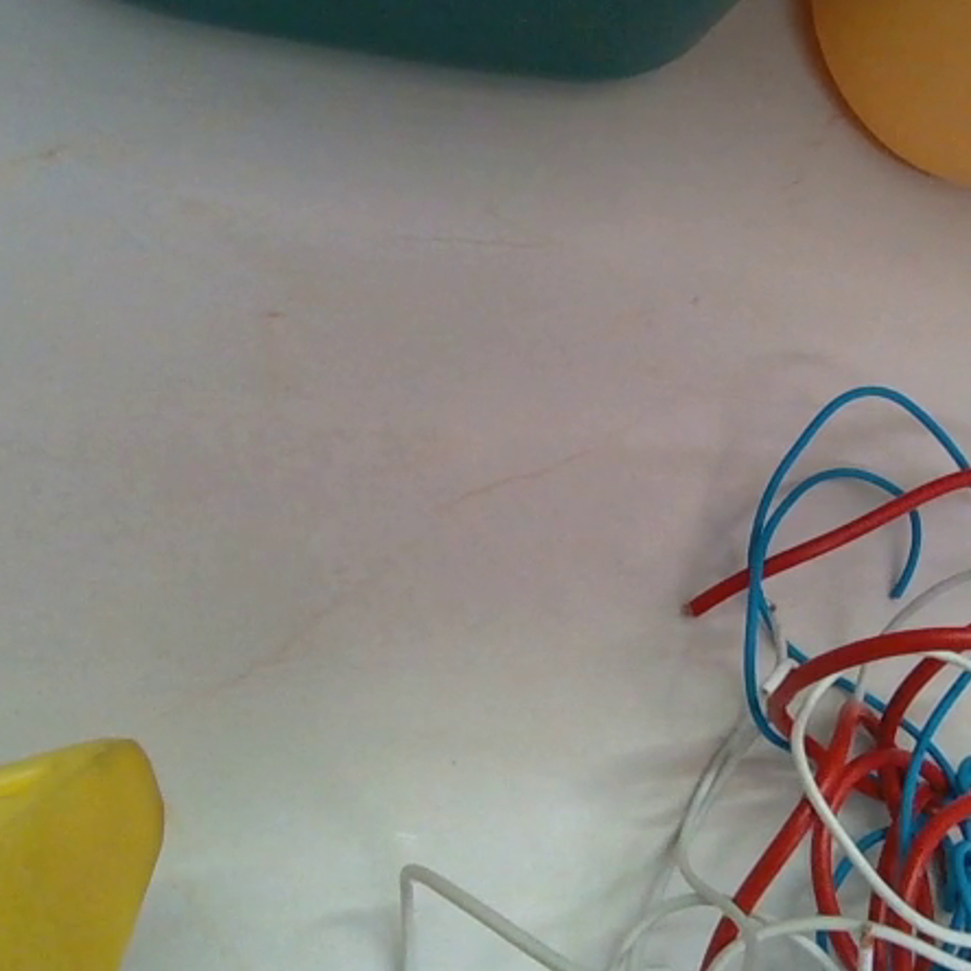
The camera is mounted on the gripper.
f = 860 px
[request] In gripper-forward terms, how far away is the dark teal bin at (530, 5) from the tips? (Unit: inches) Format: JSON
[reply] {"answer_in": 3.4}
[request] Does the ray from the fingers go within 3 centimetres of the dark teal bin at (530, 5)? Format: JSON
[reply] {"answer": false}
